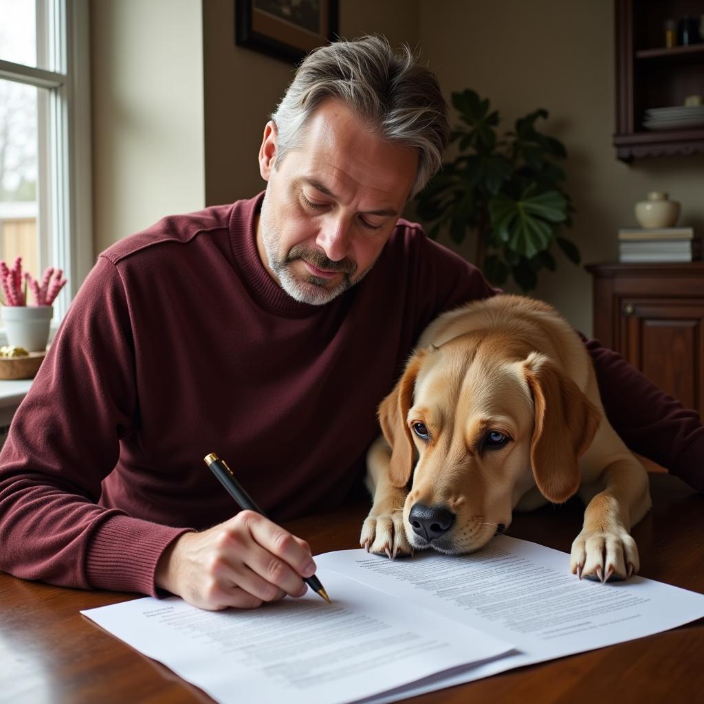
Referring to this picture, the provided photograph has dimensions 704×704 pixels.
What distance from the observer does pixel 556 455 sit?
3.84 ft

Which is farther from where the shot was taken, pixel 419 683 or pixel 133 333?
pixel 133 333

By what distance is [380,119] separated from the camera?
48.8 inches

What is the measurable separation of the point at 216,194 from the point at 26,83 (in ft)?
2.11

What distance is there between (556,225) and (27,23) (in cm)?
228

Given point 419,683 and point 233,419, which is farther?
point 233,419

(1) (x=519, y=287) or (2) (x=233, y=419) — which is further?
(1) (x=519, y=287)

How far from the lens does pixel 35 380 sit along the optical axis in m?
1.18

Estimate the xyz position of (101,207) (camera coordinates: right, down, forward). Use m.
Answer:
(-0.82, -0.47, 2.65)

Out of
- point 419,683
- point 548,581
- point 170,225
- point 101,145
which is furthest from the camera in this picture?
point 101,145

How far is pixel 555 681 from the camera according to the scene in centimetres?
71

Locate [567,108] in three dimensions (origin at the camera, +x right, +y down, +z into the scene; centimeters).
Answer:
(105, -118, 395)

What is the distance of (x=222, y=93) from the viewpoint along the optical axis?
2.64 meters

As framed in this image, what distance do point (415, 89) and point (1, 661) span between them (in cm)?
99

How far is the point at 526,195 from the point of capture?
3.60 meters

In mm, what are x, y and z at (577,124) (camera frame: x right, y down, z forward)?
(1091, -1105, 3936)

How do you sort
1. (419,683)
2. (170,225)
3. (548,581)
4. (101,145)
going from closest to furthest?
1. (419,683)
2. (548,581)
3. (170,225)
4. (101,145)

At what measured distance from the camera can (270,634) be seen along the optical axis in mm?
792

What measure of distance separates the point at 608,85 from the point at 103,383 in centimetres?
339

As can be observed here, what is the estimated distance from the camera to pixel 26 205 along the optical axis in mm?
2461

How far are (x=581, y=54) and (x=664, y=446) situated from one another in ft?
9.76

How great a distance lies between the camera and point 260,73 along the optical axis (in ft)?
9.25

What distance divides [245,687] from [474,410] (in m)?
0.61
